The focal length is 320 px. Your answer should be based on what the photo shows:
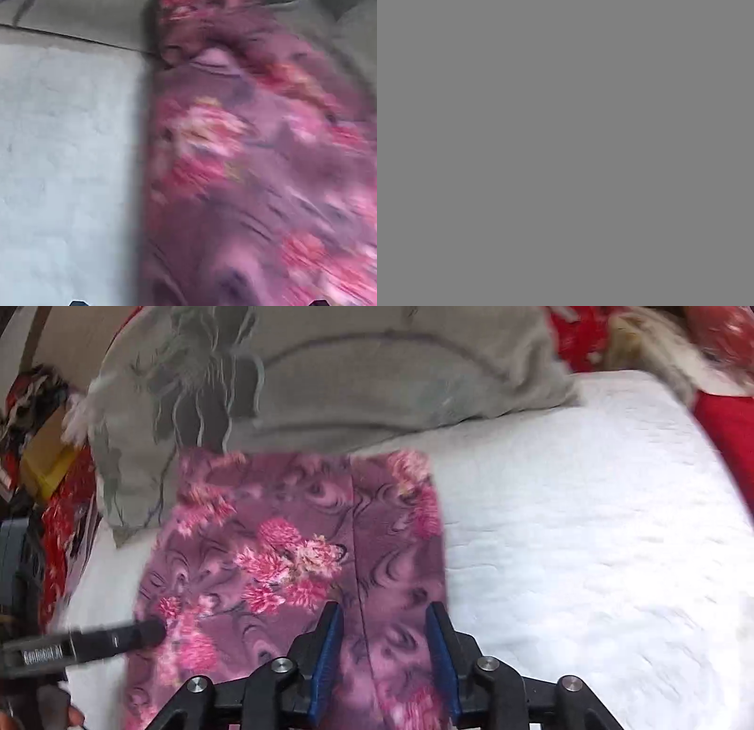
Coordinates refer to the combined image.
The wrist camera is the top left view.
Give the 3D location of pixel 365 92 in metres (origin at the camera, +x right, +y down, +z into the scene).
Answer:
(0.139, -0.055, 0.230)

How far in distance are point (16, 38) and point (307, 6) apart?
164mm

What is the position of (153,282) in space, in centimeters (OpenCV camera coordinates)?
(-1.3, 4.7, 11.1)

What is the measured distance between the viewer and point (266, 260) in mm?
110

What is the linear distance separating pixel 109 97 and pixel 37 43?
0.053m

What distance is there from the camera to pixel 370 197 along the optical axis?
15.7 centimetres

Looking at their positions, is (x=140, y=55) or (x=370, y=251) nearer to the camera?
(x=370, y=251)

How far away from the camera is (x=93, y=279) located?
116mm

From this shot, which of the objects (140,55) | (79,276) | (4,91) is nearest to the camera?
(79,276)

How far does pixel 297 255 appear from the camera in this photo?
0.381 ft

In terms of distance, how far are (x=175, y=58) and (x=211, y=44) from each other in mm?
19

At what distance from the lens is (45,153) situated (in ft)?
0.431

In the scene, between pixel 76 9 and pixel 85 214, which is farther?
pixel 76 9

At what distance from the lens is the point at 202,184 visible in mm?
120

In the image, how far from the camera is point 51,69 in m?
0.150

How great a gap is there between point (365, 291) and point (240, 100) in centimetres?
10.6

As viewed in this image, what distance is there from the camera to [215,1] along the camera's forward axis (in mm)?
157
